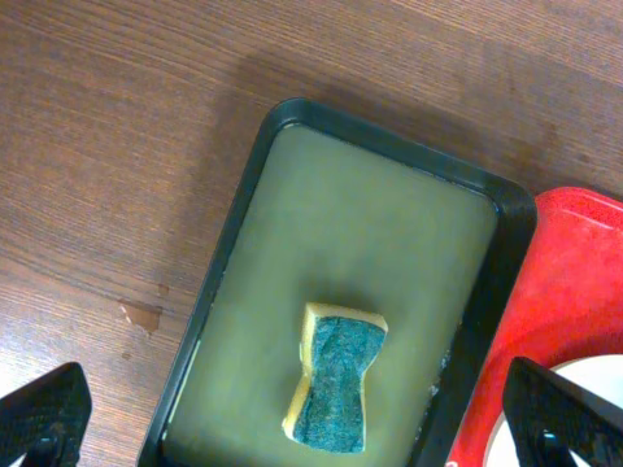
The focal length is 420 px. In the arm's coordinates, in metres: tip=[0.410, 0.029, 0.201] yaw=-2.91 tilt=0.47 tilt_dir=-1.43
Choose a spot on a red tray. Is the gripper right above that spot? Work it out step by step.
Red tray: at (614, 291)
Where the gripper would land: (284, 283)
Offset right in the picture ≈ 0.252 m
Offset up in the picture ≈ -0.004 m
Picture right, in the arm's axes = (cos(yaw), sin(yaw)) = (cos(-2.91), sin(-2.91)) = (-0.973, -0.230)
Picture up, in the arm's axes = (-sin(yaw), cos(yaw)) = (0.230, -0.973)
Move = offset right * picture right + offset up * picture up = 0.252 * (-0.973, -0.230) + (-0.004) * (0.230, -0.973) = (-0.246, -0.054) m
Target = tip + move = (0.410, 0.029) + (-0.246, -0.054) = (0.164, -0.025) m
Distance to move = sqrt((-0.246)^2 + (-0.054)^2) = 0.252 m
Lined up (within 0.02 m)? 0.252 >= 0.02, so no
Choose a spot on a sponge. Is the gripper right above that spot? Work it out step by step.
Sponge: at (343, 332)
Where the gripper would land: (284, 283)
Offset right in the picture ≈ 0.038 m
Offset up in the picture ≈ -0.029 m
Picture right, in the arm's axes = (cos(yaw), sin(yaw)) = (cos(-2.91), sin(-2.91)) = (-0.973, -0.230)
Picture up, in the arm's axes = (-sin(yaw), cos(yaw)) = (0.230, -0.973)
Move = offset right * picture right + offset up * picture up = 0.038 * (-0.973, -0.230) + (-0.029) * (0.230, -0.973) = (-0.044, 0.019) m
Target = tip + move = (0.410, 0.029) + (-0.044, 0.019) = (0.366, 0.048) m
Distance to move = sqrt((-0.044)^2 + 0.019^2) = 0.048 m
Lined up (within 0.02 m)? 0.048 >= 0.02, so no
